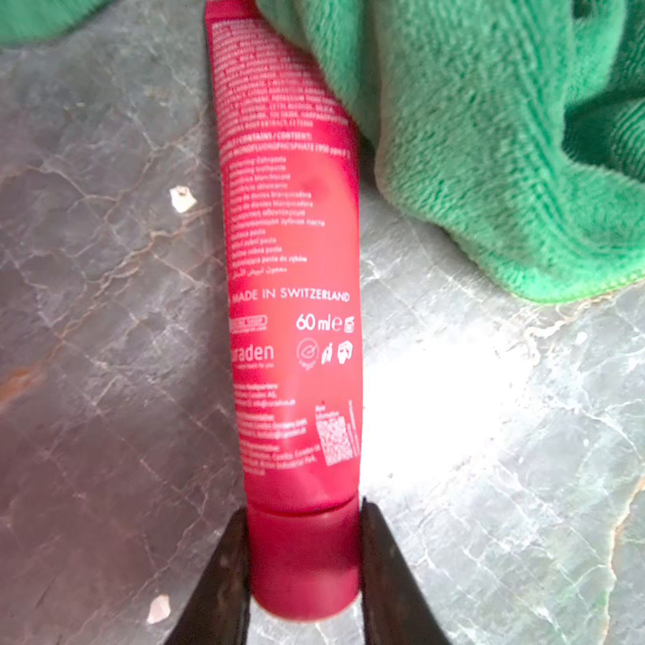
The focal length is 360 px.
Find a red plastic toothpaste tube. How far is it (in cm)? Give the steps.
Position in the image: (287, 137)
Edges: (278, 35), (322, 617)
Span in the image = sqrt((322 - 278)^2 + (617 - 35)^2) = 584 px
Actual span ≈ 12.5 cm
Depth = focal length * actual span / span in the image = 360 * 12.5 / 584 = 7.7 cm
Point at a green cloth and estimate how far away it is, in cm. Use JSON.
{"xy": [614, 92], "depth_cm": 9.8}
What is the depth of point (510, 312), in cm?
12.0
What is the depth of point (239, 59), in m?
0.087
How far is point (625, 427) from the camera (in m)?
0.127
